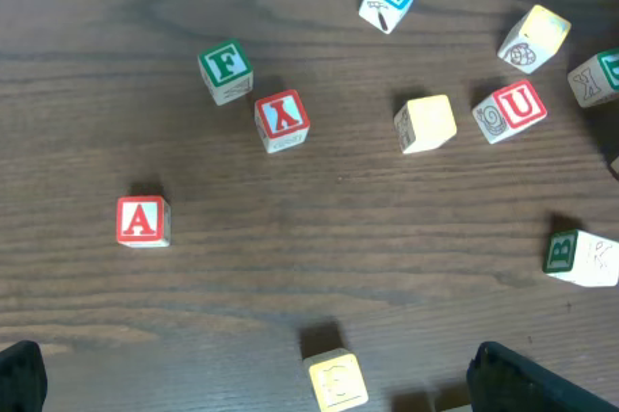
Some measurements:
(1) Which direction, right or left, takes the gripper farther from the green-faced cube near (225, 64)?
Solution: Right
(2) Can you say whether the yellow-faced cube near (333, 366) must move left to come in line with the gripper, which is not moving? Answer yes or no.
Solution: Yes
(3) Would going 300mm forward leave the gripper's fingertips short of the red-lettered cube near (144, 218)? Answer yes or no.
Solution: No
(4) Is the yellow-faced cube near (333, 366) positioned on the right or on the left of the red-lettered cube near (144, 218), as seen in the image?
Solution: Right
(5) Down or up in the picture: which way must the yellow-faced cube near (333, 366) go to end up at the green-faced cube near (225, 64)?
Solution: Up
